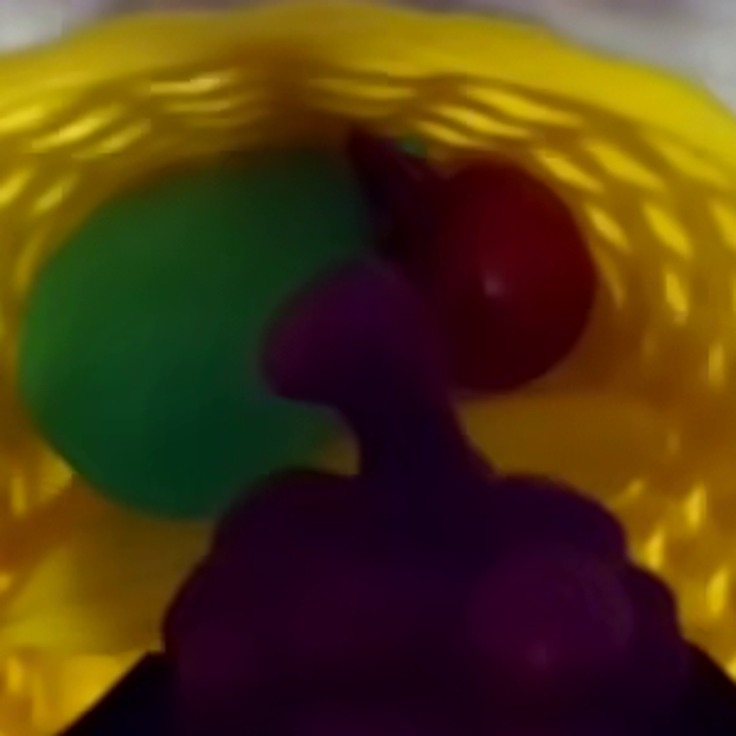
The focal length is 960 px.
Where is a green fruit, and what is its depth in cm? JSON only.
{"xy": [164, 285], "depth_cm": 16.0}
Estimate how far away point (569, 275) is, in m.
0.18
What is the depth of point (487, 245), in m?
0.18
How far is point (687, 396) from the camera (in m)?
0.19
